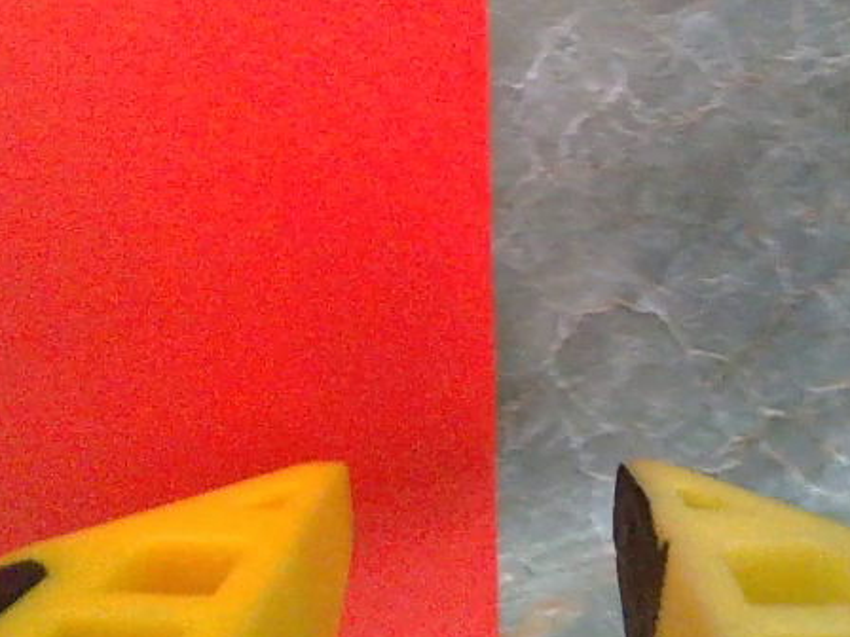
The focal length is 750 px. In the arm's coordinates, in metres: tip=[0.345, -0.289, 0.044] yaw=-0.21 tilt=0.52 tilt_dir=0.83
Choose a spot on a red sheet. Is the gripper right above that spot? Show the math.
Red sheet: at (177, 54)
Spot straight below the gripper: (426, 441)
Error right in the image ≈ -0.037 m
Error up in the image ≈ 0.060 m
Image right, in the arm's axes = (cos(yaw), sin(yaw)) = (cos(-0.21), sin(-0.21)) = (0.978, -0.208)
Image up, in the arm's axes = (-sin(yaw), cos(yaw)) = (0.208, 0.978)
Move = error right × image right + error up × image up = -0.037 × (0.978, -0.208) + 0.060 × (0.208, 0.978) = (-0.024, 0.066) m
Target = tip + move = (0.345, -0.289) + (-0.024, 0.066) = (0.321, -0.223) m
Length of the move = √((-0.024)² + 0.066²) = 0.070 m
Lined up (within 0.02 m)? 0.070 ≥ 0.02, so no
